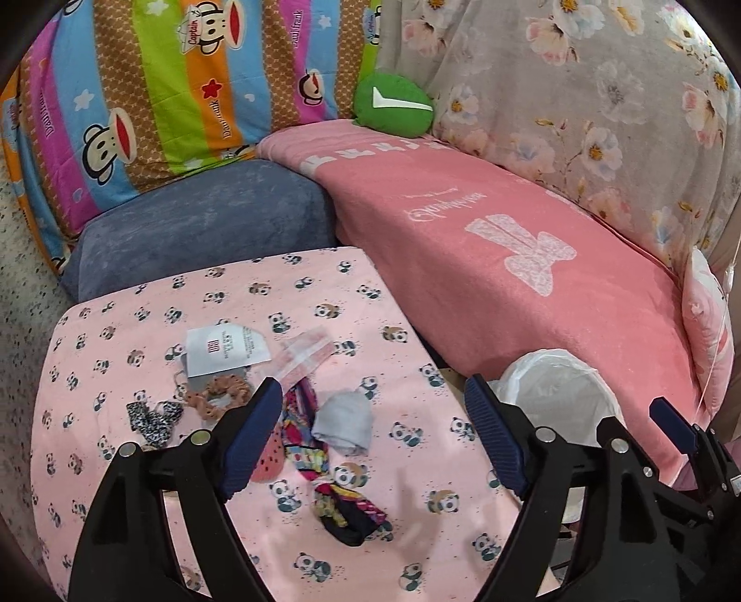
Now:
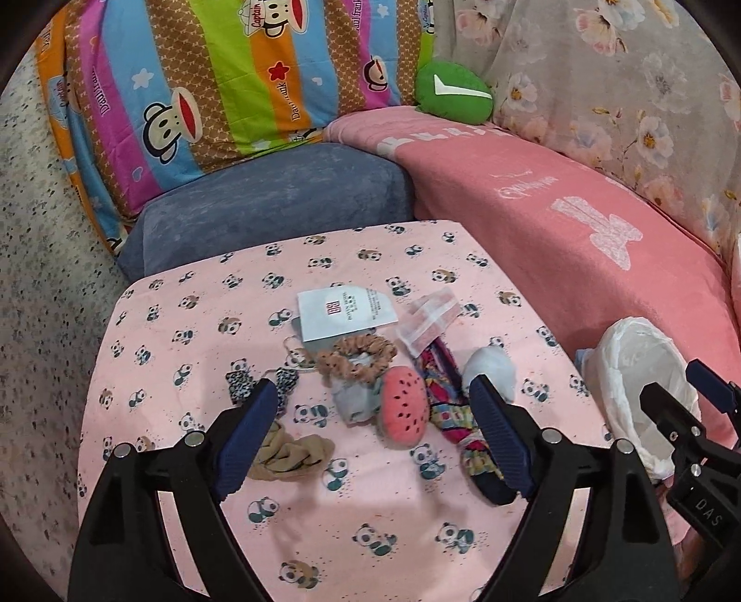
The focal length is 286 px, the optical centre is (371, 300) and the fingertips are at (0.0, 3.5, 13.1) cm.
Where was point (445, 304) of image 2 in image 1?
[315, 345]
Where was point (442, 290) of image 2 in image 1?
[318, 328]
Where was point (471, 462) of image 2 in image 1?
[317, 504]
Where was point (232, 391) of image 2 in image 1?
[130, 420]
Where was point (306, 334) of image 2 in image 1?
[190, 370]
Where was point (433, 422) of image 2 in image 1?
[291, 460]
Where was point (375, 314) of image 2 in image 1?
[249, 353]
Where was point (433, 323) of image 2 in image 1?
[299, 364]
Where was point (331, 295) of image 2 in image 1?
[213, 334]
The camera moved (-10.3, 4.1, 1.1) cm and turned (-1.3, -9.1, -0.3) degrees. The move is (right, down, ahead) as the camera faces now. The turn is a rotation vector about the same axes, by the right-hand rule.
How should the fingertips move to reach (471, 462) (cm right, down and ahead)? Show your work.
Match in image 1: (317, 504)
Lens distortion: too large to triangulate
Estimated depth ≈ 20.8 cm
Right of the camera ≈ 8.7 cm
Down from the camera ≈ 14.1 cm
Offset = (right, down, depth) - fingertips = (8.7, 14.1, 20.8) - (0.0, 3.5, 13.1) = (8.7, 10.6, 7.7) cm
If I closed now, would that point be between the fingertips? no
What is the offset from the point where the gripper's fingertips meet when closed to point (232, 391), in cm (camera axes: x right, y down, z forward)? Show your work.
Match in image 1: (130, 420)
Lens distortion: too large to triangulate
Estimated depth ≈ 26.0 cm
Right of the camera ≈ -14.4 cm
Down from the camera ≈ 9.4 cm
Offset = (right, down, depth) - fingertips = (-14.4, 9.4, 26.0) - (0.0, 3.5, 13.1) = (-14.4, 5.9, 12.9) cm
If I closed now, would that point be between the fingertips? no
